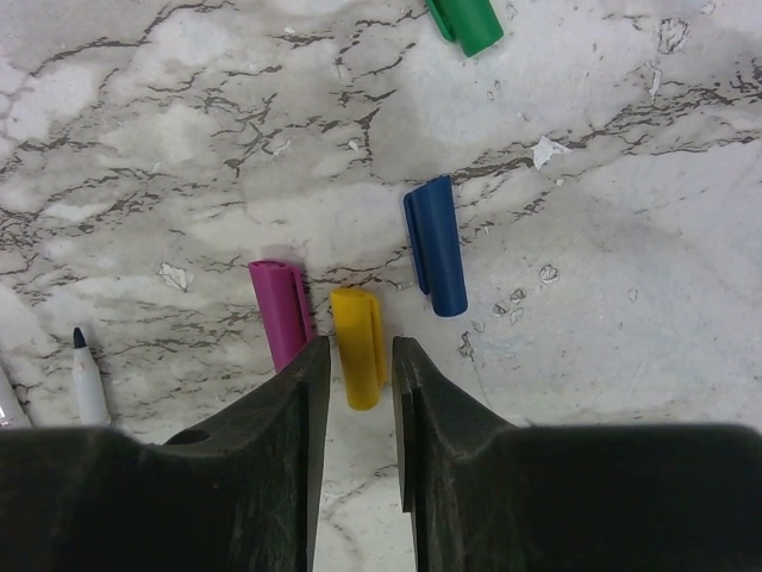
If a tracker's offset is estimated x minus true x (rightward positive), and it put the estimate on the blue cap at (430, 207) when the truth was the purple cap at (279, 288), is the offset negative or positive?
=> positive
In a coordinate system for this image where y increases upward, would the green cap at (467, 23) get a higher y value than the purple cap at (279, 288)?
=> yes
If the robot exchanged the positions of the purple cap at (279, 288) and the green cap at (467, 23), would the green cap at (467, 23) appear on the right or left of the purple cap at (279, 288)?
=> left
